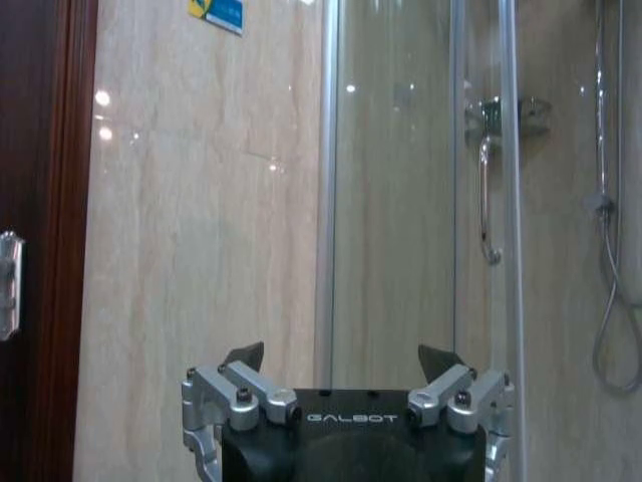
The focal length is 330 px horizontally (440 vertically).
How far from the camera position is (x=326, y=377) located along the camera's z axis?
0.79 meters

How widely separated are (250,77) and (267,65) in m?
0.05

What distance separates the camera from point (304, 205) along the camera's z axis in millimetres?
821

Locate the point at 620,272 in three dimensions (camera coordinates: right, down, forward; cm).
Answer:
(89.1, 7.1, 98.5)

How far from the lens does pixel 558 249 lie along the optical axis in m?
1.12

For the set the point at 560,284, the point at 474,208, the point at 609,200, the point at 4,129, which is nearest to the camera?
the point at 474,208

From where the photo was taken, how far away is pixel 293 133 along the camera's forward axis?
2.671 feet

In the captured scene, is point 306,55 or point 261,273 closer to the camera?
point 261,273

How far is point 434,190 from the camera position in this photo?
1.973ft

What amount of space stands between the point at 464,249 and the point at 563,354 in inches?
32.40

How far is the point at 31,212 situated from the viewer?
1.989ft

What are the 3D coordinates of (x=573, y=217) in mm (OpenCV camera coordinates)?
(830, -61, 1093)

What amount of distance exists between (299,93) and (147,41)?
34.1 centimetres

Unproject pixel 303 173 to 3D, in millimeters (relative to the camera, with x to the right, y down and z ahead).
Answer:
(-59, -130, 824)

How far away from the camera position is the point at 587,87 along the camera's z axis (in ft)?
3.51

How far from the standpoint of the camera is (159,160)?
2.121 feet

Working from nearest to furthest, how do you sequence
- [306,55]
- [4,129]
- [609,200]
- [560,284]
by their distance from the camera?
[4,129] < [306,55] < [609,200] < [560,284]

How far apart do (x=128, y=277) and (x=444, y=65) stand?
0.67m

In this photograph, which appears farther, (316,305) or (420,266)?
(316,305)

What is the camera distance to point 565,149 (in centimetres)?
112.4

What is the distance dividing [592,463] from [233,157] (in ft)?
4.11

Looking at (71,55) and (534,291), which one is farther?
(534,291)

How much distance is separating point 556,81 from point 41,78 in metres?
1.47
